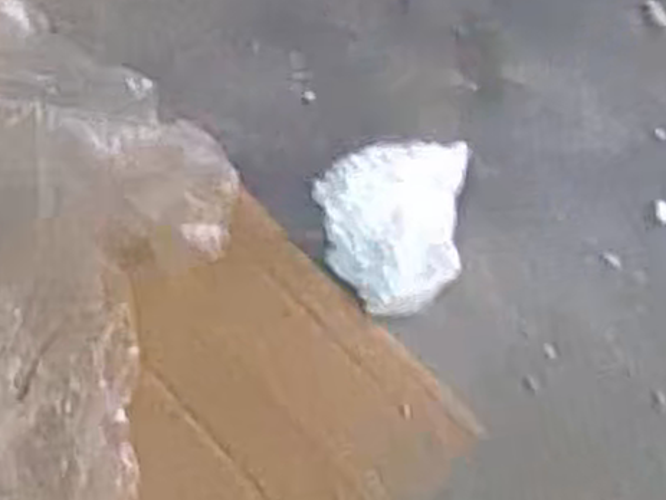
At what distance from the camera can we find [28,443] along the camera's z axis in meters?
0.67

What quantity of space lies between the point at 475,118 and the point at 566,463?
238 mm

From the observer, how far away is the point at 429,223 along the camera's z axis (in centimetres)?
70.9

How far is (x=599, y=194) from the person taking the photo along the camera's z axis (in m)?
0.76

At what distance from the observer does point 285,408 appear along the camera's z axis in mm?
711

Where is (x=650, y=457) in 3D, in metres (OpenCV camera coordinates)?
(0.196, 0.128, 0.704)

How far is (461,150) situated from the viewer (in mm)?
711

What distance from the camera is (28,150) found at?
25.90 inches

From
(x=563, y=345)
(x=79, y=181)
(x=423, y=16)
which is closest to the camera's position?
(x=79, y=181)

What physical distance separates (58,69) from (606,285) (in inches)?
14.70

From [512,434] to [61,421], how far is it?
27.6 centimetres

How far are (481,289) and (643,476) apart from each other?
0.15m

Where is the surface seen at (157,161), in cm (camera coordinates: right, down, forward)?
(-10.1, -5.1, 65.5)

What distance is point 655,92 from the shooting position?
0.78 meters

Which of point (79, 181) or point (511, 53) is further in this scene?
point (511, 53)

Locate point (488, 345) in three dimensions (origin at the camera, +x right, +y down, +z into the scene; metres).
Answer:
(0.099, 0.061, 0.727)

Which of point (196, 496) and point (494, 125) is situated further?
point (494, 125)

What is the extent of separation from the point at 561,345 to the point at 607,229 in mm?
85

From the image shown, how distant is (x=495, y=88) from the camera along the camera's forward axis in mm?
784

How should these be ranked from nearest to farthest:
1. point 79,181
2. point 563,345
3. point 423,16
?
point 79,181
point 563,345
point 423,16

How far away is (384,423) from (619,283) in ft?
0.58

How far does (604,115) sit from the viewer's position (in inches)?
30.47

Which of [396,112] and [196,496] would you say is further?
[396,112]
